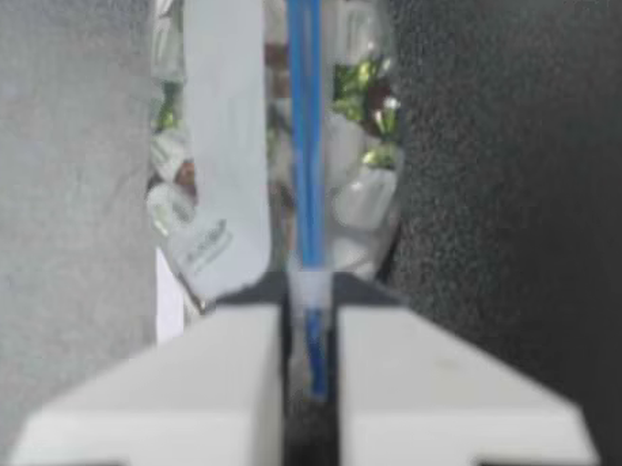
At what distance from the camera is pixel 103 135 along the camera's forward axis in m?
0.208

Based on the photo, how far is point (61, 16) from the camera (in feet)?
0.701

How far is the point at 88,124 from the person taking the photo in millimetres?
209

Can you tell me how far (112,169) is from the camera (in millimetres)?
207

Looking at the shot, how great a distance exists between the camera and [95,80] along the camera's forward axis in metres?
0.211

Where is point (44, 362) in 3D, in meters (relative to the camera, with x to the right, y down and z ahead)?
(-0.062, 0.030, 0.200)

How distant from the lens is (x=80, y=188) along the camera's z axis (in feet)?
0.676

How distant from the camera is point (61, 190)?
0.206 meters

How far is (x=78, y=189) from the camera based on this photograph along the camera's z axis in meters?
0.206

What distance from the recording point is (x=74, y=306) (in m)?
0.202

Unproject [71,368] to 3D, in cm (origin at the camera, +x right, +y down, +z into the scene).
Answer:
(-5.6, 3.2, 20.0)
